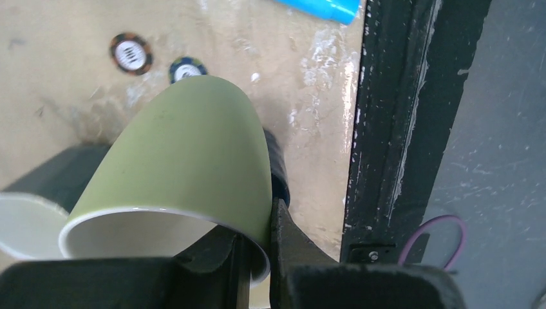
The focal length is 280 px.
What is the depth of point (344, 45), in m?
0.273
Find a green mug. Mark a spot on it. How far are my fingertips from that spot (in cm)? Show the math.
Where the fingertips would meet: pixel (262, 202), depth ≈ 14.8 cm
Green mug: pixel (181, 181), depth ≈ 8.5 cm
Forward = object depth - fingertip depth = 8.5 - 14.8 = -6.3 cm
Right of the fingertips ≈ -2.2 cm
Down from the fingertips ≈ -1.7 cm
Total distance = √(forward² + right² + down²) = √((-6.3)² + (-2.2)² + (-1.7)²) = 6.9 cm
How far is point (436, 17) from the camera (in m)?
0.256
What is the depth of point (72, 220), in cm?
8.5
